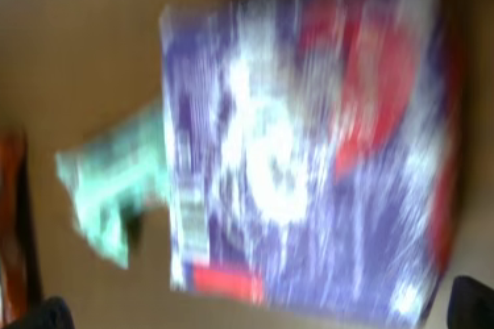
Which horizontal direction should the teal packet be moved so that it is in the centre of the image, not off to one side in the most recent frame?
Right.
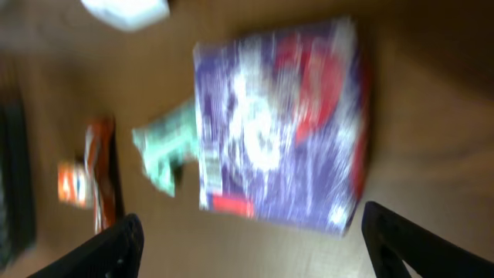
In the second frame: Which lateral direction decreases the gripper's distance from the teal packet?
Left.
